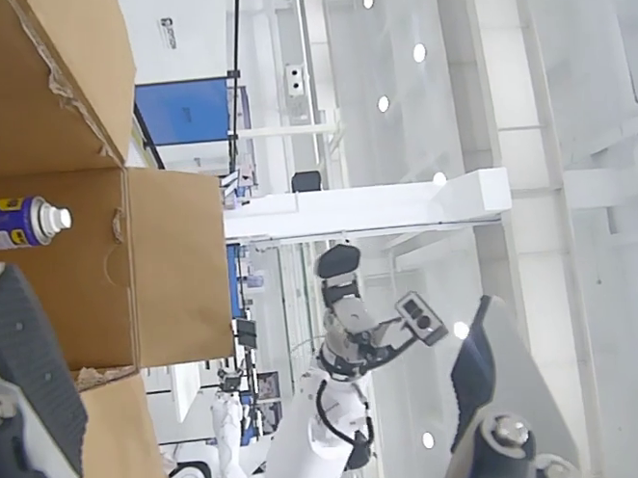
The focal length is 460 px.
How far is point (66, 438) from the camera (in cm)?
9.5
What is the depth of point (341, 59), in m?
6.89
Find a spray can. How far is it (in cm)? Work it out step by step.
Position in the image: (18, 220)
Opposite edges: (27, 197), (31, 246)
Apparent span = √((31 − 27)² + (246 − 197)²) = 49 px
Actual span ≈ 4.5 cm
Depth = focal length × actual span ÷ apparent span = 460 × 4.5 ÷ 49 = 42.2 cm
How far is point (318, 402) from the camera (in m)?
0.60
